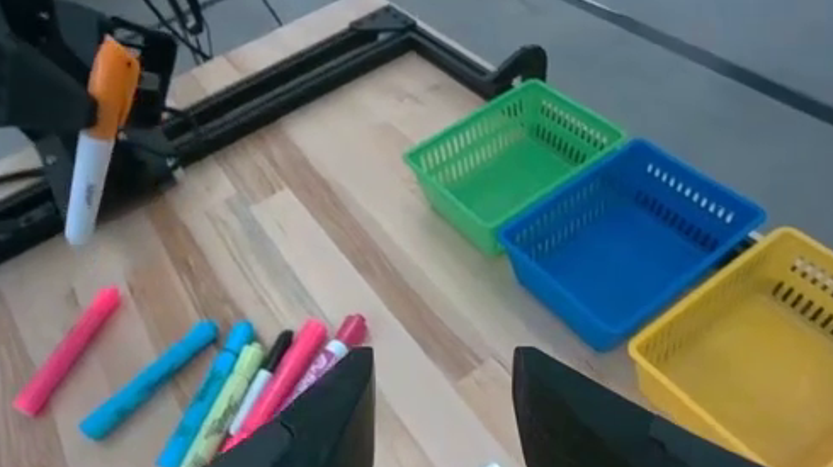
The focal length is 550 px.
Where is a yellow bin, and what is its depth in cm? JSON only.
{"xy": [784, 360], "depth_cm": 36.7}
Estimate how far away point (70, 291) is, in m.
0.508
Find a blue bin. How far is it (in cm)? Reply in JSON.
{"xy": [621, 240], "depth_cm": 44.7}
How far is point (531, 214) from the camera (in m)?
0.410
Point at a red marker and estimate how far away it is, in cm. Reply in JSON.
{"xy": [311, 335], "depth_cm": 42.1}
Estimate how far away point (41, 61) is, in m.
0.204
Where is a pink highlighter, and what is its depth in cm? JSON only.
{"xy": [33, 398], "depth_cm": 42.6}
